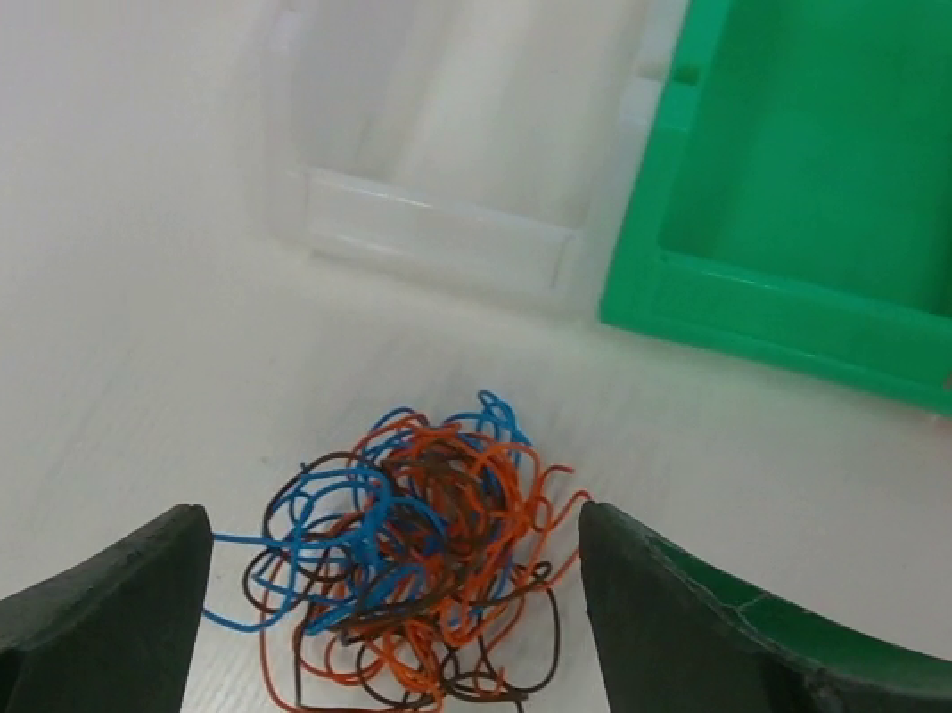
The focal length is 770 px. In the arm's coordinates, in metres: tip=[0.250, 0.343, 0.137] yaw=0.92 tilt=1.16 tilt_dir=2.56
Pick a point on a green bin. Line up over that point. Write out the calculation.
Green bin: at (892, 196)
Going straight down, the gripper lands at: (439, 564)
Offset right in the picture ~ 0.164 m
Offset up in the picture ~ 0.130 m
Picture right, in the arm's axes = (cos(yaw), sin(yaw)) = (cos(0.92), sin(0.92)) = (0.606, 0.796)
Picture up, in the arm's axes = (-sin(yaw), cos(yaw)) = (-0.796, 0.606)
Move = offset right * picture right + offset up * picture up = 0.164 * (0.606, 0.796) + 0.130 * (-0.796, 0.606) = (-0.004, 0.209) m
New position = tip + move = (0.250, 0.343) + (-0.004, 0.209) = (0.246, 0.552) m
Distance to move = sqrt((-0.004)**2 + 0.209**2) = 0.209 m
Lined up before moving (within 0.02 m)? 0.209 >= 0.02, so no
